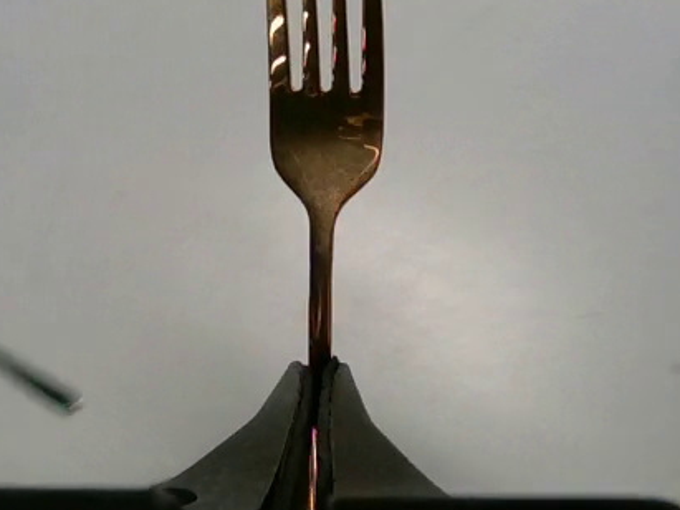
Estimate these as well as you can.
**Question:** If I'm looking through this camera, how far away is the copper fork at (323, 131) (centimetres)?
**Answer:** about 13.5 centimetres

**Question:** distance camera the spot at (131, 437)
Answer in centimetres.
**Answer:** about 33.7 centimetres

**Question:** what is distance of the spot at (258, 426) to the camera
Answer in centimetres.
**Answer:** about 10.2 centimetres

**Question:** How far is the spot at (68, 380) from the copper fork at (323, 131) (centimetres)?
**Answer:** about 26.8 centimetres

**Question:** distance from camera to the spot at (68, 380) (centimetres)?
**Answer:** about 34.3 centimetres

